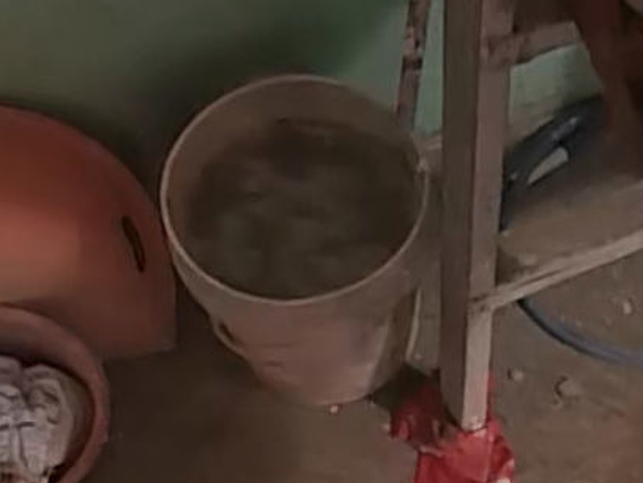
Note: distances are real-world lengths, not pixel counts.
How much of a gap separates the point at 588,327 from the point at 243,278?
0.516 metres

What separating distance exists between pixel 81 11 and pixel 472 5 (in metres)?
0.618

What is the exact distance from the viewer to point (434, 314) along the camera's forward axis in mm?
1446

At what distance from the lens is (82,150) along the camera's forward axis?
52.52 inches

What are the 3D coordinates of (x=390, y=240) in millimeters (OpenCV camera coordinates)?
(85, 0, 1209)

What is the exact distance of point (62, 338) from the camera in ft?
4.300

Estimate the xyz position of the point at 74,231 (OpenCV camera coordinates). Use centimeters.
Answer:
(-30.0, -1.0, 131.8)

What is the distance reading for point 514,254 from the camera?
1137mm

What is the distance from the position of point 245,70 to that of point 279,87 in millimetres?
161

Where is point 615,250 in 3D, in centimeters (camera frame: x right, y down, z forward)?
(34.3, 0.9, 113.6)

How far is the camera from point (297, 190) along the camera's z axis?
49.24 inches

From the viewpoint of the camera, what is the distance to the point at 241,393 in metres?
1.400

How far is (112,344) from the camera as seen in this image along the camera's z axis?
1427 mm

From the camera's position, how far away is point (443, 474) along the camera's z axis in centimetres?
134.8

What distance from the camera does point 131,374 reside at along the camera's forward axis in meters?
1.449
